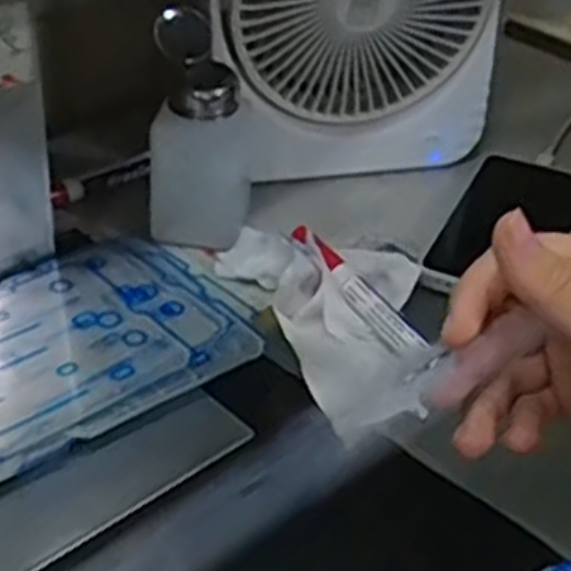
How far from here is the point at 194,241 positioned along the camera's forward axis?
1.888 feet

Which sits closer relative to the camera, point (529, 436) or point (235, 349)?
point (529, 436)

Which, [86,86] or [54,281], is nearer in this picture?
[54,281]

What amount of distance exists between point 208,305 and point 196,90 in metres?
0.12

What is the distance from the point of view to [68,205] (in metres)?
0.60

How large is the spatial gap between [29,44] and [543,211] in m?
0.38

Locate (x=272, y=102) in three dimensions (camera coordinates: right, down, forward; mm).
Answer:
(-8, -116, 614)

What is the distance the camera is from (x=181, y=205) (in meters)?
0.56

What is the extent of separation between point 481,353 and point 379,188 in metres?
0.31

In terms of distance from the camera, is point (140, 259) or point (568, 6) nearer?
point (140, 259)

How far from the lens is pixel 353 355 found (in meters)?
0.49

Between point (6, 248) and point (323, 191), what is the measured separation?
21.7 centimetres

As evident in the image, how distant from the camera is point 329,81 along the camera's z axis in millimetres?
633

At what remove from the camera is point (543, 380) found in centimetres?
37.5

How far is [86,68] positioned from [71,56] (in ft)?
0.05

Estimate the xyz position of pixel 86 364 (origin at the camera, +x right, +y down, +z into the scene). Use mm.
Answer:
(-96, 38, 465)

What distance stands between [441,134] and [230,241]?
0.590 feet

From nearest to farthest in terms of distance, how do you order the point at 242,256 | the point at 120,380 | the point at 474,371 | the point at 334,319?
1. the point at 474,371
2. the point at 120,380
3. the point at 334,319
4. the point at 242,256

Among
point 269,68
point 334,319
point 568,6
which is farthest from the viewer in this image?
point 568,6

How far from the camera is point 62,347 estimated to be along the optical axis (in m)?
0.47

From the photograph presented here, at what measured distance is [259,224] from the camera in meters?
0.60

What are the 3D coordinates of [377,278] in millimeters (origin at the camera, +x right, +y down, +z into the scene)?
(50, -4, 526)

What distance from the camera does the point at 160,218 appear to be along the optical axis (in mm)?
568
